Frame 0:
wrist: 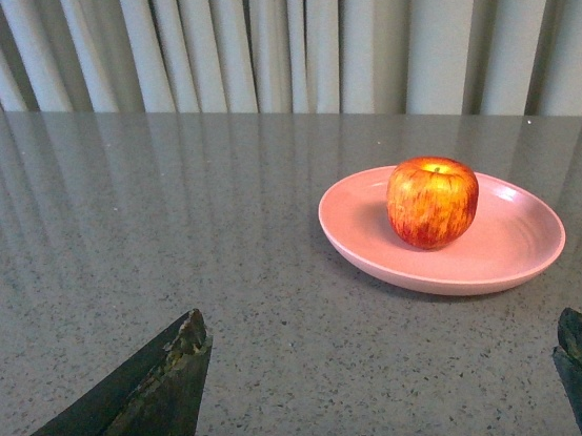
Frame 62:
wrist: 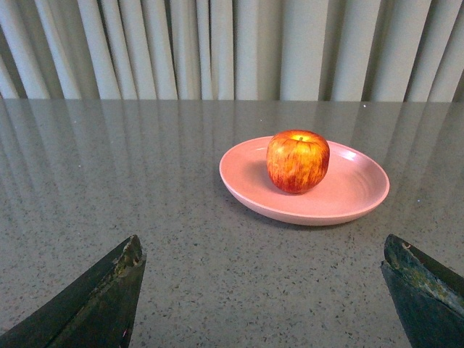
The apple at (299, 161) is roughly sixty-five millimetres across.
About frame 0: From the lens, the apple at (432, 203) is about two hundred ninety-five millimetres away.
